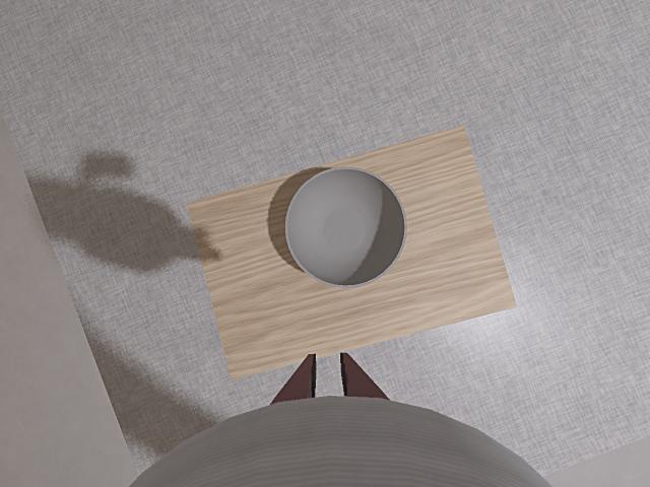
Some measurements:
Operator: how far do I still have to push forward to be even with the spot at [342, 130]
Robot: 225mm
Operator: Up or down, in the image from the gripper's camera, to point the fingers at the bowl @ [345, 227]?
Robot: Up
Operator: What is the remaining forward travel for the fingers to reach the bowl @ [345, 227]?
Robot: 219mm
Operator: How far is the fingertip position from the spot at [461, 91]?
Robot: 396mm
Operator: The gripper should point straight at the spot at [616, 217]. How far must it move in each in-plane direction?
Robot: 382mm to the right, then 100mm up
